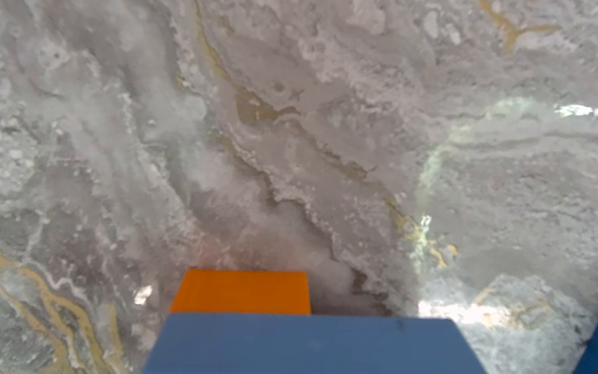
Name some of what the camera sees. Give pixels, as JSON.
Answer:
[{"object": "orange brick", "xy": [240, 293]}]

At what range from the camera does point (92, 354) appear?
0.370 ft

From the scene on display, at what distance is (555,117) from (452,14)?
0.035 m

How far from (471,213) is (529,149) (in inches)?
0.80

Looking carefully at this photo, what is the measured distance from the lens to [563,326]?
0.379 feet

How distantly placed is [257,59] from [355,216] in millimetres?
44

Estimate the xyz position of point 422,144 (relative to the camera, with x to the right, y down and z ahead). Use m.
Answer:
(0.031, -0.010, 0.101)

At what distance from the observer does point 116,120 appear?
0.097 metres

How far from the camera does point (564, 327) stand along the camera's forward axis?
0.116 metres

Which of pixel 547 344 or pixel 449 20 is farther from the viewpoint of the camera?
pixel 547 344

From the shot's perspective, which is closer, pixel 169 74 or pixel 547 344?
pixel 169 74

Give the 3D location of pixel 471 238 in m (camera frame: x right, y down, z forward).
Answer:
(0.045, 0.013, 0.108)

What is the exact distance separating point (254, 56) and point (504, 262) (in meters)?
0.083

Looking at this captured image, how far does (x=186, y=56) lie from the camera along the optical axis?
0.094 metres

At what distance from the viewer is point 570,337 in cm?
11.6

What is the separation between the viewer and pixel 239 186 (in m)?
0.102

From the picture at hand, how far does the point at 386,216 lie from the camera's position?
10.6 cm
